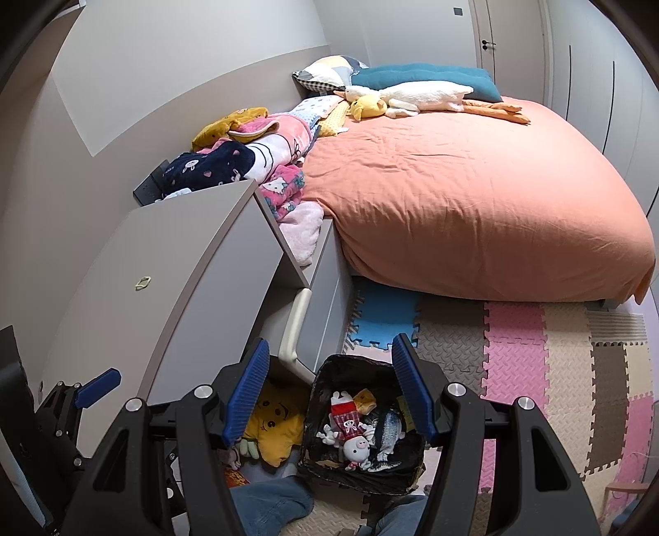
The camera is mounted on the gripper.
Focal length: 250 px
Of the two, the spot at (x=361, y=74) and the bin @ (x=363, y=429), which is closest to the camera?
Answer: the bin @ (x=363, y=429)
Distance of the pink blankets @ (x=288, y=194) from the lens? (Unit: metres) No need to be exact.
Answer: about 0.73 metres
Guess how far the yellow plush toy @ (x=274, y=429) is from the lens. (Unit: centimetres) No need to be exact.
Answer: about 74 centimetres
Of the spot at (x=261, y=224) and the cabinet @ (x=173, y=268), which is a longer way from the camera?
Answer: the spot at (x=261, y=224)
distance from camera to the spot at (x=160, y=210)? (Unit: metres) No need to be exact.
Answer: about 0.45 metres
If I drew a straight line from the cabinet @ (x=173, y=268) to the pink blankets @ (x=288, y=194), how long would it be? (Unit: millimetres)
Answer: about 499 millimetres
